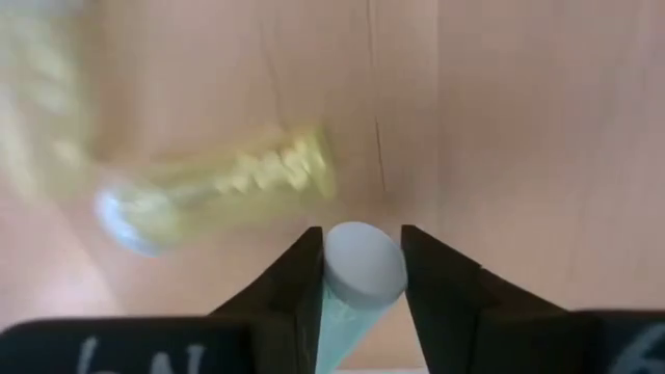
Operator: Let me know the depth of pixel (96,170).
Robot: 119 mm.
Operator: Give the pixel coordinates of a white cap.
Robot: (363,264)
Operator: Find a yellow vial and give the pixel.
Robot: (217,187)
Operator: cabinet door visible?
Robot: No.
